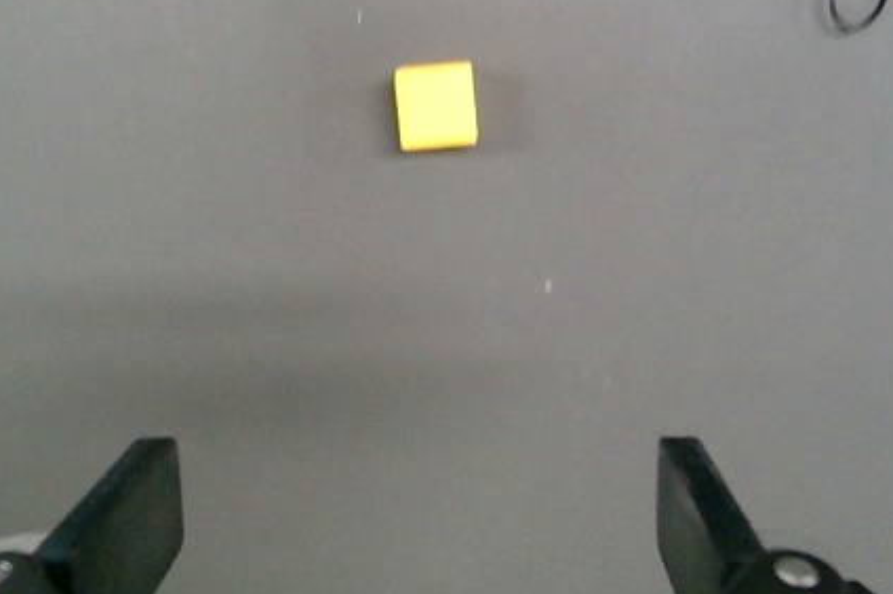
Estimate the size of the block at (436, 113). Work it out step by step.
Physical span ≈ 6.0 cm
Endpoints: (432, 62), (440, 150)
Span in the image = sqrt((440 - 432)^2 + (150 - 62)^2) = 88 px
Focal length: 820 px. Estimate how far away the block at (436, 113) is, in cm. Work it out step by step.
Distance from the camera = focal length * physical span / span in the image = 820 * 6.0 / 88 = 55.9 cm
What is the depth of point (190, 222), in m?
0.59
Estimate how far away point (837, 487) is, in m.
0.62
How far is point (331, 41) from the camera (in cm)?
57.3
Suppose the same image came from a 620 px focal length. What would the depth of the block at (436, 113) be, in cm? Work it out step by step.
Distance from the camera = focal length * physical span / span in the image = 620 * 6.0 / 88 = 42.3 cm
